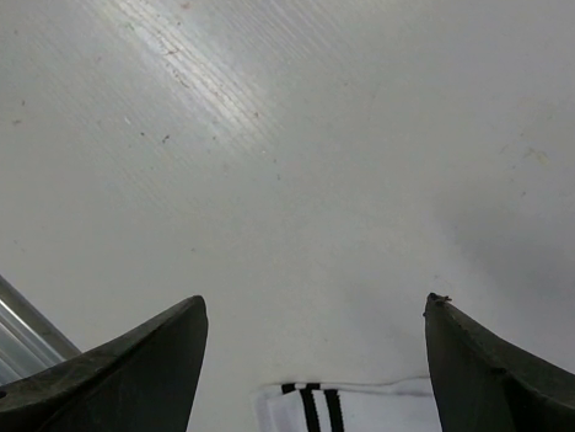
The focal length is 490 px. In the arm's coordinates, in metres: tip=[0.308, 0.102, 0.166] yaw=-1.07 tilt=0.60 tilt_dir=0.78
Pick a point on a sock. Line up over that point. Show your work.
Sock: pixel (420, 385)
Spot straight below the gripper: (372, 202)
Offset right in the image: about 0.037 m
Offset up in the image: about -0.123 m
Image right, in the arm's axes = (cos(yaw), sin(yaw)) = (cos(-1.07), sin(-1.07)) = (0.480, -0.877)
Image up, in the arm's axes = (-sin(yaw), cos(yaw)) = (0.877, 0.480)
Move = offset right * image right + offset up * image up = 0.037 * (0.480, -0.877) + (-0.123) * (0.877, 0.480) = (-0.090, -0.091) m
Goal = tip + move = (0.308, 0.102) + (-0.090, -0.091) = (0.218, 0.011) m
Length of the move = sqrt((-0.090)^2 + (-0.091)^2) = 0.128 m
Lined up already (within 0.02 m)? 0.128 >= 0.02, so no
